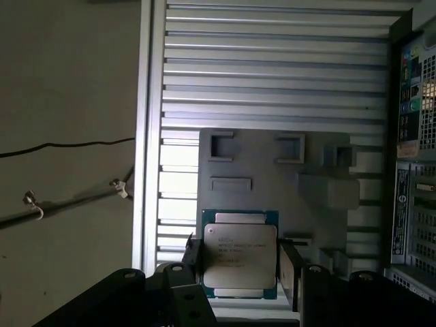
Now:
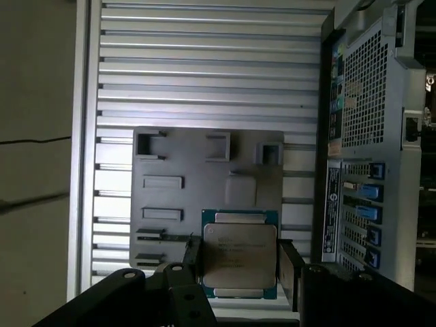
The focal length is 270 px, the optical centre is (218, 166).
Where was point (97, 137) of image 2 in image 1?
[161, 139]
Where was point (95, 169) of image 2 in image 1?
[159, 171]
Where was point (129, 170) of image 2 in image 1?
[195, 172]
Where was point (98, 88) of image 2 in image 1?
[162, 89]
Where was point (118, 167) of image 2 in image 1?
[182, 169]
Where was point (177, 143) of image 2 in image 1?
[244, 145]
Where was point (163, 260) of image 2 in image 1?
hidden
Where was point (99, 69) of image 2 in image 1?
[164, 70]
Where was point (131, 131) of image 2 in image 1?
[197, 132]
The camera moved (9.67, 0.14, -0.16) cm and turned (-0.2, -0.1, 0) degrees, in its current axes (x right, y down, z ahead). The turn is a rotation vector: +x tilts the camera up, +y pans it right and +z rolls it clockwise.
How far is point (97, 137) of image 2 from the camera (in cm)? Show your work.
Match in image 1: (161, 139)
Lens distortion: small
With the camera's turn undone = (161, 139) rotated by (0.2, 0.1, 0) degrees = (161, 138)
Parallax in x = 161 - 97 = 64 px
Pixels from centre = 161 - 218 = -57 px
Depth = (focal length * move right - pixels from centre * move ahead) / parallax = (270 * 9.67 - (-57) * (-0.16)) / 64 = (2610.9 - 9.12) / 64 = 2601.78 / 64 = 40.7 cm
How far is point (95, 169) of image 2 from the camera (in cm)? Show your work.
Match in image 1: (159, 171)
Lens distortion: small
With the camera's turn undone = (159, 171) rotated by (0.2, 0.1, 0) degrees = (159, 170)
Parallax in x = 159 - 95 = 64 px
Pixels from centre = 159 - 218 = -59 px
Depth = (focal length * move right - pixels from centre * move ahead) / parallax = (270 * 9.67 - (-59) * (-0.16)) / 64 = (2610.9 - 9.44) / 64 = 2601.46 / 64 = 40.6 cm
